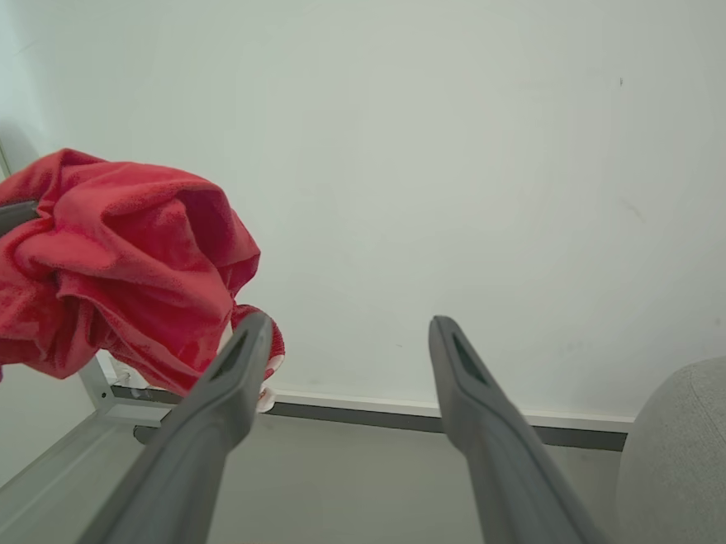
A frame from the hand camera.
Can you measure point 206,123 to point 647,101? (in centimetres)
66.1 cm
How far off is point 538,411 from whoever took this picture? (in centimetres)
70.7 cm
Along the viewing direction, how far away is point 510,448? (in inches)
2.7 in
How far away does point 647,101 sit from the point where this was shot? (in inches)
20.2 in
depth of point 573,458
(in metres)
0.683 m
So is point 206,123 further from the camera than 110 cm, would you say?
No
